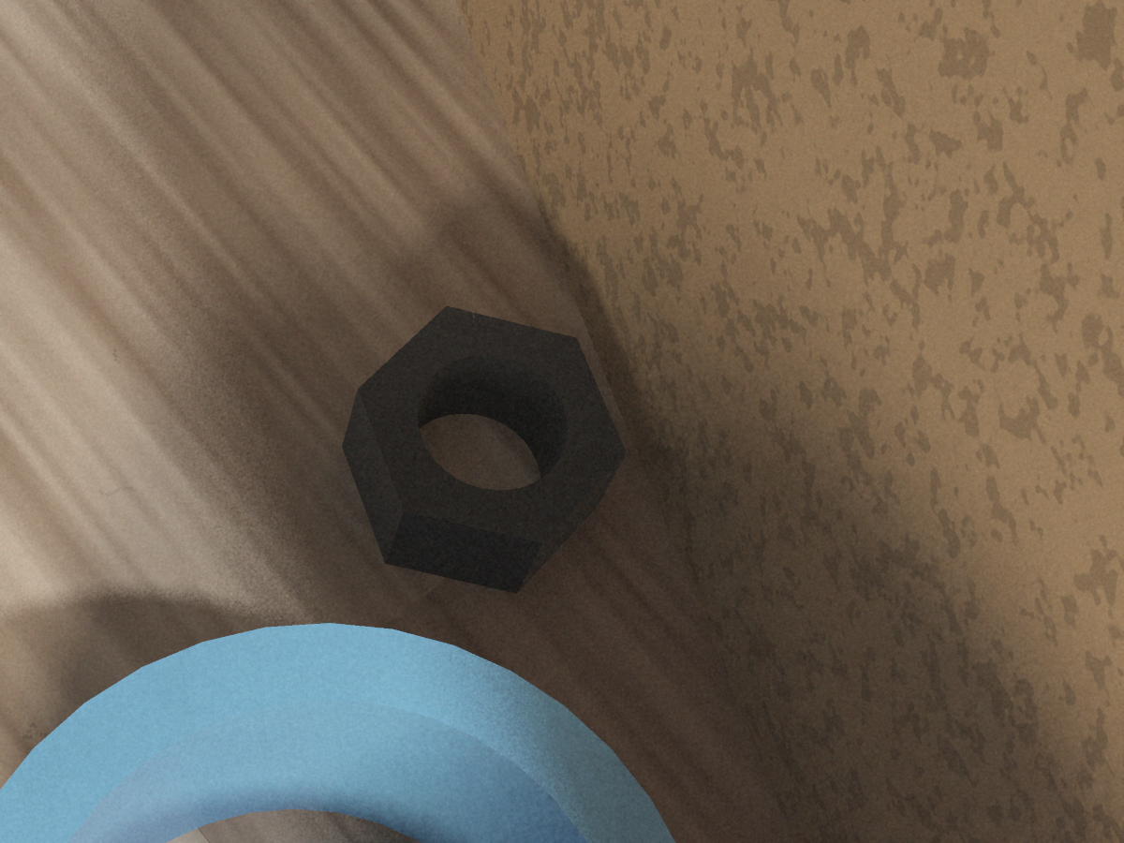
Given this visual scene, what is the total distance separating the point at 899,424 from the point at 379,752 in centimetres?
8.5

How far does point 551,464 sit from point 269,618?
2.09 inches

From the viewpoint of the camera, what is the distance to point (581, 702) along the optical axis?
319 millimetres

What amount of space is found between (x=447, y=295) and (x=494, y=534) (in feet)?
0.194

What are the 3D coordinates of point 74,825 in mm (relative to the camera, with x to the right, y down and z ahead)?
(-60, 50, 244)

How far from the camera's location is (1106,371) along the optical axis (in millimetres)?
215

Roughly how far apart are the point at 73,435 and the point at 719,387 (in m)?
0.105

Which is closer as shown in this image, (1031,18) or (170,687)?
(1031,18)

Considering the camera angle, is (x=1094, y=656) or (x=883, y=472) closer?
(x=1094, y=656)

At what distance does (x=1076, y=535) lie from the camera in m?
0.226

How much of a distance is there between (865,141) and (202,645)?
0.108m

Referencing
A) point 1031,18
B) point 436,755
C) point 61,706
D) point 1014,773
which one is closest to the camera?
point 1031,18

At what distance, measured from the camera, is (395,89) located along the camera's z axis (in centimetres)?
36.9

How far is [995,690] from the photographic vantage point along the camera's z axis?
25.0 centimetres

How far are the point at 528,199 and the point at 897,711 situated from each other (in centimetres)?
13.2

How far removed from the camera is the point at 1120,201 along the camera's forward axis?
207mm

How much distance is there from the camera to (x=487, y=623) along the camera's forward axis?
0.322 m

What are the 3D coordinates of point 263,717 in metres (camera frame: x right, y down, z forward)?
(-0.039, 0.039, 0.260)

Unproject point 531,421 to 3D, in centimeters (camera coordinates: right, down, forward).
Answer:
(-0.5, 0.0, 33.4)

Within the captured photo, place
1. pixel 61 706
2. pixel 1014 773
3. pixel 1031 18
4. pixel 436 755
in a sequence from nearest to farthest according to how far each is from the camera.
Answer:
pixel 1031 18 → pixel 1014 773 → pixel 436 755 → pixel 61 706

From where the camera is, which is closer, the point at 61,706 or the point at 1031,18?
the point at 1031,18

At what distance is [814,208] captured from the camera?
26.8cm

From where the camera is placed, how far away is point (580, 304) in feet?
1.162
